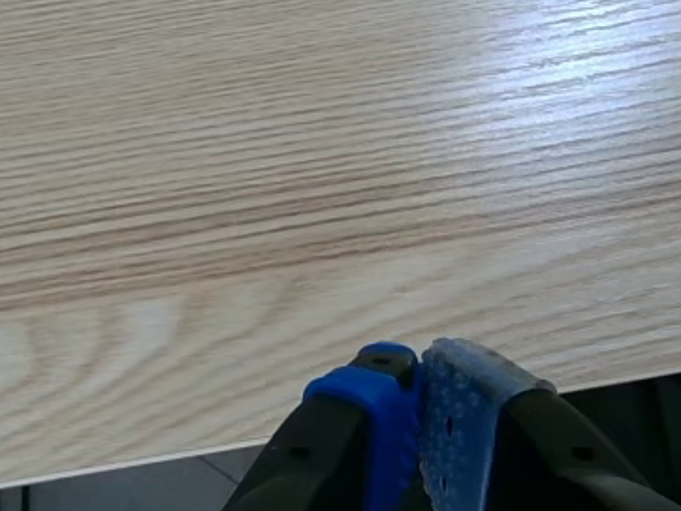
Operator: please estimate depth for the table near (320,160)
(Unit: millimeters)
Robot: 168
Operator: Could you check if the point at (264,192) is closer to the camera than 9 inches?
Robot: Yes
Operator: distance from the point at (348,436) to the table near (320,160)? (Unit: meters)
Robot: 0.086
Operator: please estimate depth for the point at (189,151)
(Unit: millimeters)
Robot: 169
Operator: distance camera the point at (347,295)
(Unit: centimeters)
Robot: 16.0
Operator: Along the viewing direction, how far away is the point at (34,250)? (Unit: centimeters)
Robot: 16.4
